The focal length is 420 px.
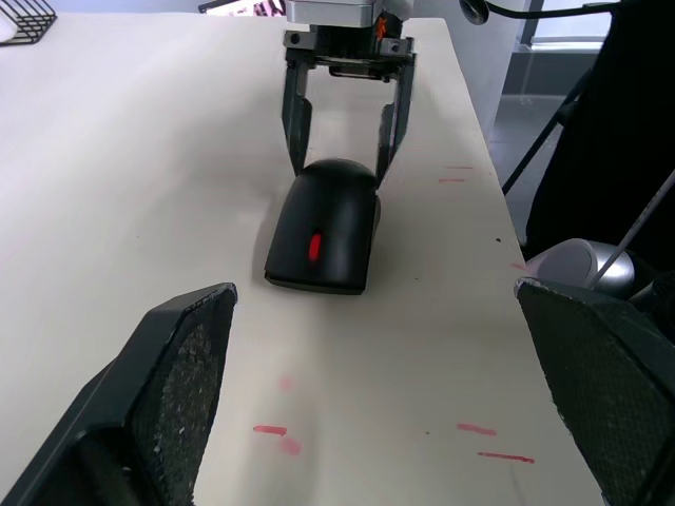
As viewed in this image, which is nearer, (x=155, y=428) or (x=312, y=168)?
(x=155, y=428)

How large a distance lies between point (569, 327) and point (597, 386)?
0.013 meters

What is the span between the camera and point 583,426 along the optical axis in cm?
7.9

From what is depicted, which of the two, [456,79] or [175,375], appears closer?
[175,375]

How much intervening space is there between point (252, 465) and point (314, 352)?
0.059 m

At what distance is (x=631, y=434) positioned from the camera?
65 millimetres

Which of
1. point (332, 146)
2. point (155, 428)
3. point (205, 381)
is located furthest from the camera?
point (332, 146)

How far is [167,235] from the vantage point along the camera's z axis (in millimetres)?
286

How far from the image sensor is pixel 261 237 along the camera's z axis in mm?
279

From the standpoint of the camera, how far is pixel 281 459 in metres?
0.173

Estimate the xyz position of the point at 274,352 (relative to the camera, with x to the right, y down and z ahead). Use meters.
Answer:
(-0.033, 0.052, 0.211)

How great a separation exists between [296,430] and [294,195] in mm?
139

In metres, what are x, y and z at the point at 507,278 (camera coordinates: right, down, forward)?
(0.098, 0.016, 0.242)

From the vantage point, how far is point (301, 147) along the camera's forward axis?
0.884ft

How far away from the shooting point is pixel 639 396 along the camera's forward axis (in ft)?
0.205

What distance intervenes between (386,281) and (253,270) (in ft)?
0.268

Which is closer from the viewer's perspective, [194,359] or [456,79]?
[194,359]

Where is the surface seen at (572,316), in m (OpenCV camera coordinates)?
(0.045, 0.013, 0.080)

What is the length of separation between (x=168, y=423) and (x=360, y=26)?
0.711 feet

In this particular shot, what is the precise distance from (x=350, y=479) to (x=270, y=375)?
0.061m

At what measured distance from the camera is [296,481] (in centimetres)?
16.6

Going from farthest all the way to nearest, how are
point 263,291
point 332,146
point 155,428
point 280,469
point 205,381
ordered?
1. point 332,146
2. point 263,291
3. point 280,469
4. point 205,381
5. point 155,428

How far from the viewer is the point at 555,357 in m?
0.088
